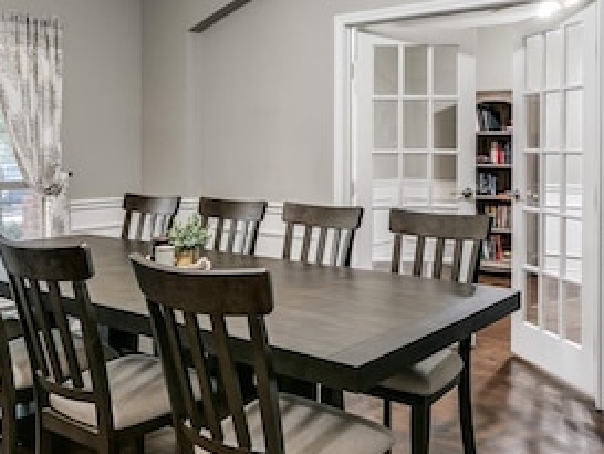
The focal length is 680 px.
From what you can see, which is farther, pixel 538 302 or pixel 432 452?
pixel 538 302

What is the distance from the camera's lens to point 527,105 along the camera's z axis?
3.71 metres

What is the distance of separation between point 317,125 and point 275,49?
0.59 metres

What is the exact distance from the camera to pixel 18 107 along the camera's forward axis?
4.14m

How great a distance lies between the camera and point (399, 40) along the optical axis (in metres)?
4.10

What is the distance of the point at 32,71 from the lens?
13.8 feet

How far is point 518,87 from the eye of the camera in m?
3.77

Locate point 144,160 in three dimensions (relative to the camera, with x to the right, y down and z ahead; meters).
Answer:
(-1.15, -0.50, 4.99)

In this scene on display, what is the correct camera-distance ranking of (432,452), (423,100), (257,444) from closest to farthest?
(257,444) < (432,452) < (423,100)

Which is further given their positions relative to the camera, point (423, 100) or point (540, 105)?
point (423, 100)

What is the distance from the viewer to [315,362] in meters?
1.71

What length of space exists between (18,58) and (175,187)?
133cm

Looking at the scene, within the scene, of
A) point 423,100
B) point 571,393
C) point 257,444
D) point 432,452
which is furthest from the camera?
point 423,100

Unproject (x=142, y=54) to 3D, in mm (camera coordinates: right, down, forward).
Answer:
(-1164, -1274, 4893)

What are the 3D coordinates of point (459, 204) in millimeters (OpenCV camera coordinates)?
(1019, -155, 4380)

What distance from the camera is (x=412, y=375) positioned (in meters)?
2.30

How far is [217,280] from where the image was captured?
1.54 m

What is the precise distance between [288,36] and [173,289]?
2921 millimetres

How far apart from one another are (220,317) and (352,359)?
13.7 inches

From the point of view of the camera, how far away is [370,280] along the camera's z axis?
257cm

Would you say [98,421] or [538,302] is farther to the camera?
[538,302]

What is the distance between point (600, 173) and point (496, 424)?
1220mm

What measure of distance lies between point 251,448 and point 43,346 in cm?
83
